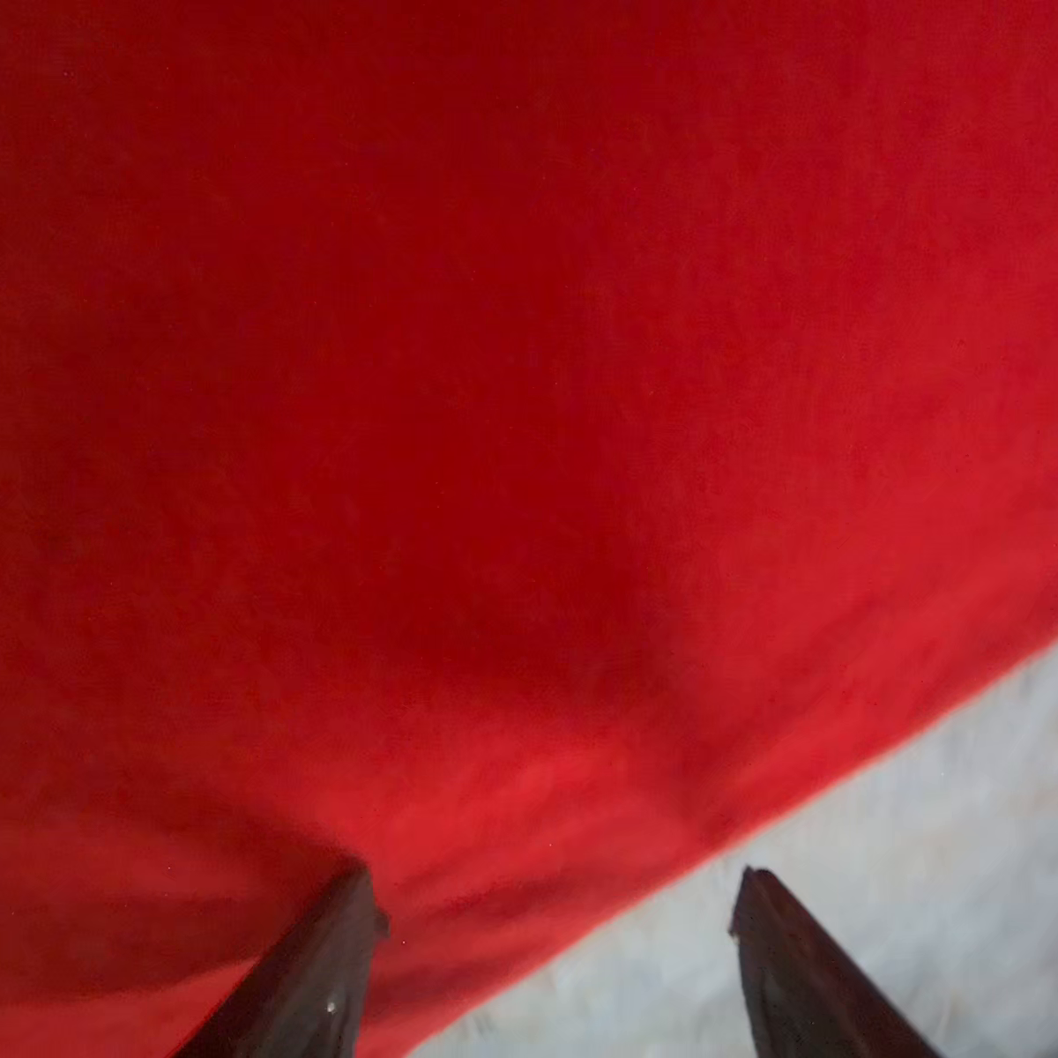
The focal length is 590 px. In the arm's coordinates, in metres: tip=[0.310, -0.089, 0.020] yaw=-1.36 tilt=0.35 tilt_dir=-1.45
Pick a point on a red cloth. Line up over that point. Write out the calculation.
Red cloth: pixel (428, 435)
Where the gripper would land: (530, 824)
Error right in the picture: about -0.011 m
Error up in the picture: about 0.068 m
Picture right, in the arm's axes = (cos(yaw), sin(yaw)) = (cos(-1.36), sin(-1.36)) = (0.209, -0.978)
Picture up, in the arm's axes = (-sin(yaw), cos(yaw)) = (0.978, 0.209)
Move = error right * picture right + error up * picture up = -0.011 * (0.209, -0.978) + 0.068 * (0.978, 0.209) = (0.064, 0.025) m
Goal = tip + move = (0.310, -0.089) + (0.064, 0.025) = (0.374, -0.064) m
Length of the move = sqrt(0.064^2 + 0.025^2) = 0.069 m
Lined up before the move (within 0.02 m)? 0.069 >= 0.02, so no
